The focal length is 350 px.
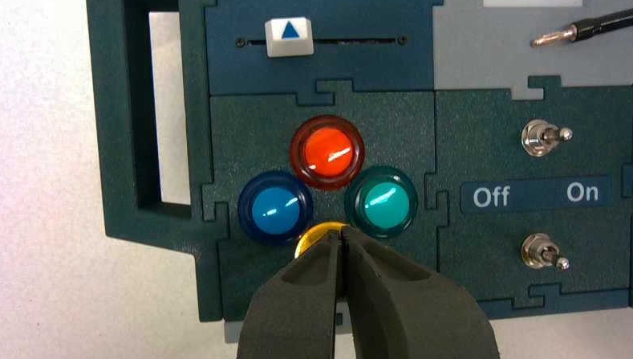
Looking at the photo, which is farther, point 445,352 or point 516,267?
point 516,267

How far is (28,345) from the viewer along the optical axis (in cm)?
23.1

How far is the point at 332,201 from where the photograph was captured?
0.506ft

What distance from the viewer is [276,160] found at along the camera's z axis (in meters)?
0.15

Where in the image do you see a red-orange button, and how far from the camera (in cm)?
(327, 152), 14.5 cm

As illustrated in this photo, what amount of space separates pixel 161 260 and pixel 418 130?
18.7 centimetres

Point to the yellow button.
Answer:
(314,234)

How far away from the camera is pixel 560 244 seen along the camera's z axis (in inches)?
6.54

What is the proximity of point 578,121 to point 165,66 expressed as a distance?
0.777 ft

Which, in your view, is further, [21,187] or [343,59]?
[21,187]

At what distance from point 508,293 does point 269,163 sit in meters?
0.13

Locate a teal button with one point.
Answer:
(380, 201)

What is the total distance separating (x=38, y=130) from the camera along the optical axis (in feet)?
0.73

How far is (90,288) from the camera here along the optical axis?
0.23 metres

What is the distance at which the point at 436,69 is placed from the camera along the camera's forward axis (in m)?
0.16

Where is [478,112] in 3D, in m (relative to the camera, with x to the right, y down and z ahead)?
(0.074, -0.031, 0.159)

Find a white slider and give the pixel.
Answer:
(290, 36)

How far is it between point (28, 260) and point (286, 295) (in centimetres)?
23.6

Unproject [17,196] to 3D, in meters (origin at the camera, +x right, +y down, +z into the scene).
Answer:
(-0.195, 0.011, 0.224)

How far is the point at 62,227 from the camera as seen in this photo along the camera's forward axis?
0.23 meters

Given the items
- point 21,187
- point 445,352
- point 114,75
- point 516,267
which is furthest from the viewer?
point 21,187

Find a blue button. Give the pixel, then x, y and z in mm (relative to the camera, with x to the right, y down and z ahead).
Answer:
(275, 207), at (-17, 12, 145)
